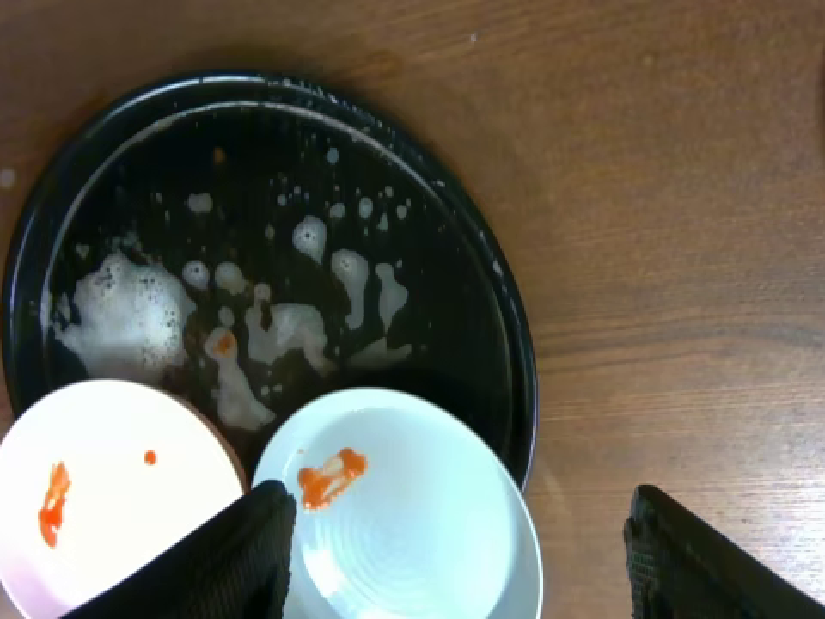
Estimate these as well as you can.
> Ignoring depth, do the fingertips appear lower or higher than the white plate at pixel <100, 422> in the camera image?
lower
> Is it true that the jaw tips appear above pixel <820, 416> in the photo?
no
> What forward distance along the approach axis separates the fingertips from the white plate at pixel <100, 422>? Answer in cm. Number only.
23.3
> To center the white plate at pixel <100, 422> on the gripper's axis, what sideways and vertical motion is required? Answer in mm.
left: 240 / down: 153
